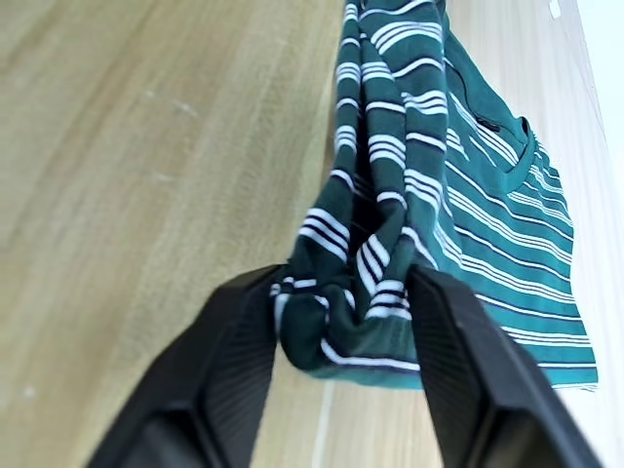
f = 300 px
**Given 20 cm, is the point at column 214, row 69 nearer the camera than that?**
yes

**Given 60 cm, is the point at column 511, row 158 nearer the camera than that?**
yes

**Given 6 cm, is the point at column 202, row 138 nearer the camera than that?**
no

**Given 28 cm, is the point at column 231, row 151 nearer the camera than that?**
yes

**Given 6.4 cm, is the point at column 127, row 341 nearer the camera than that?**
no

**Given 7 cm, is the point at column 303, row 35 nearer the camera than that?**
no

